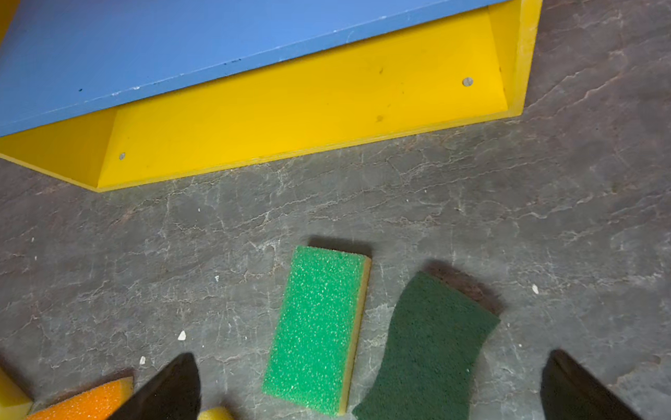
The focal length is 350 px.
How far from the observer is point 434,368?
0.253 m

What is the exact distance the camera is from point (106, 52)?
0.305 meters

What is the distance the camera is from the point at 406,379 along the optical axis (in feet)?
0.848

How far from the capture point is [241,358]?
34.1 cm

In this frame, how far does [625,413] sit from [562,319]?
213 millimetres

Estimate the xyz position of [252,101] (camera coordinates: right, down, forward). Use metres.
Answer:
(-0.094, -0.119, 0.409)

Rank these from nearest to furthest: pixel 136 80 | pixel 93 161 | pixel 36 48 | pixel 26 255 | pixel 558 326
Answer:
pixel 558 326
pixel 136 80
pixel 36 48
pixel 93 161
pixel 26 255

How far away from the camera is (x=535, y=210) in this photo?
275mm

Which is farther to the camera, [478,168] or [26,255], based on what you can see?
[26,255]

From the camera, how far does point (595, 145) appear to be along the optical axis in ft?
0.882

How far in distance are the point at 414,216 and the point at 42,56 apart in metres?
0.373

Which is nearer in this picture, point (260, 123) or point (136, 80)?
point (136, 80)

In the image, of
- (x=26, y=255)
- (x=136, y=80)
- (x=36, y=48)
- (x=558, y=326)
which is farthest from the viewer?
(x=26, y=255)

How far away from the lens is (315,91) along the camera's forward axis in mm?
379

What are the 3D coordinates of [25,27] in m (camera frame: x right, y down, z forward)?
(-0.317, -0.178, 0.375)

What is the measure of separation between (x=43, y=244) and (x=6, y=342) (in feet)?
0.358

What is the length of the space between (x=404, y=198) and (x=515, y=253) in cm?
10.2

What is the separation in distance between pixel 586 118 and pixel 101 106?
0.404 m

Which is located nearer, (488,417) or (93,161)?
(488,417)

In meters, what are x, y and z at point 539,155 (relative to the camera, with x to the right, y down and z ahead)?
(0.175, -0.043, 0.283)

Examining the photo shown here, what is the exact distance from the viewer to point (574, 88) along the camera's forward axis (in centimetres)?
28.5

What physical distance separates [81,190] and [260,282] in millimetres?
314

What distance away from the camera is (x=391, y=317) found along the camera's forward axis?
0.978 feet
